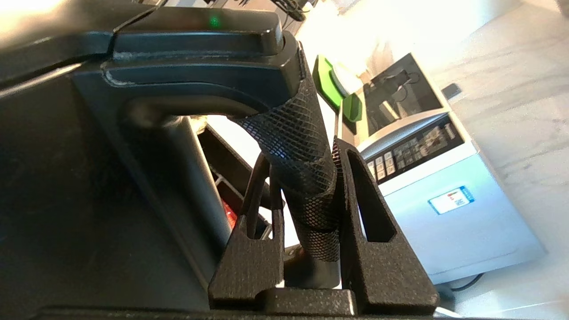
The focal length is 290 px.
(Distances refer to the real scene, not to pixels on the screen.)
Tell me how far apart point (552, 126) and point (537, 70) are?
26.3 cm

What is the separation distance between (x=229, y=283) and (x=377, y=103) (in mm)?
760

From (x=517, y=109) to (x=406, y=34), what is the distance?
0.668 metres

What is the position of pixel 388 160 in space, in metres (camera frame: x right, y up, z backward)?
(0.199, 0.004, -0.559)

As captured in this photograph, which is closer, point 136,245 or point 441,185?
point 136,245

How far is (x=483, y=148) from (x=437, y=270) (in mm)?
413

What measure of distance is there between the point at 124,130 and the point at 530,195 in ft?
2.732

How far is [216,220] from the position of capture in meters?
0.118

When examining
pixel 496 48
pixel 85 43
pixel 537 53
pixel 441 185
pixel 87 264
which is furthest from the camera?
pixel 496 48

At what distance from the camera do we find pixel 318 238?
109mm

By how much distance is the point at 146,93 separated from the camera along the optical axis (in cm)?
7.1

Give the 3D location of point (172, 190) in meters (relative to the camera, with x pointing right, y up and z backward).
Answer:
(-0.038, -0.009, -0.095)

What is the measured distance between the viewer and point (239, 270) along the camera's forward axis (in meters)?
0.074

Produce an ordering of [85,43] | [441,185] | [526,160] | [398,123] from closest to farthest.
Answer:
1. [85,43]
2. [441,185]
3. [398,123]
4. [526,160]

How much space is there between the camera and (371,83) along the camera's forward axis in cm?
86.3

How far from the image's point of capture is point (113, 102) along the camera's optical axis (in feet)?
0.235

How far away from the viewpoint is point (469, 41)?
1.216 m

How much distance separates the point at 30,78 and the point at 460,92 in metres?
1.253

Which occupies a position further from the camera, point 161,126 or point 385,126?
point 385,126

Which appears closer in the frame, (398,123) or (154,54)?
(154,54)

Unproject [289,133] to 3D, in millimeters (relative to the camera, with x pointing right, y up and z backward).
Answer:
(1, 8, -80)

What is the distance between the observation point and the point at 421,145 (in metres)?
0.515

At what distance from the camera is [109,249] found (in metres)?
0.088
